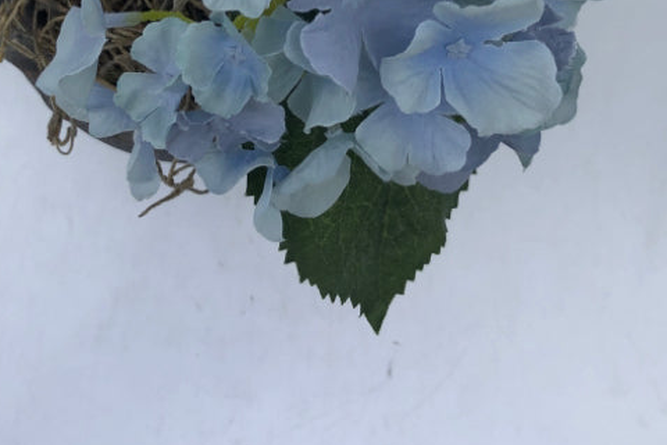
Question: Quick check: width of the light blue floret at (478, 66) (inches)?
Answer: 1.8 in.

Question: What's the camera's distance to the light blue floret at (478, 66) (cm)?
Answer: 46.3 cm.

